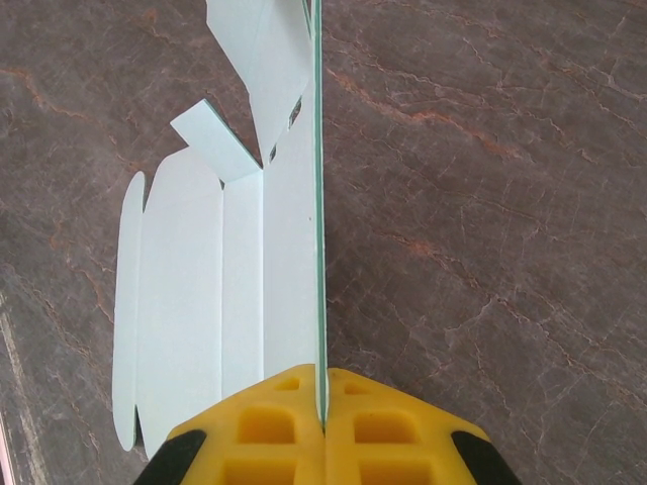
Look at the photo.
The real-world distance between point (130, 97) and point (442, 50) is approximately 30.3 cm.
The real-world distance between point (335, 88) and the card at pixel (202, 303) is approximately 21.9 cm.
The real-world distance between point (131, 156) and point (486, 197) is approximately 31.8 cm.
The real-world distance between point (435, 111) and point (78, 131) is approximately 34.7 cm.
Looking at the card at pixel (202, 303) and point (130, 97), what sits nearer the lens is the card at pixel (202, 303).
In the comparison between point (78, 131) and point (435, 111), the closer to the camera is point (435, 111).
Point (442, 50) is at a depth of 34.1 cm.
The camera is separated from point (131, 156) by 37.2 cm.
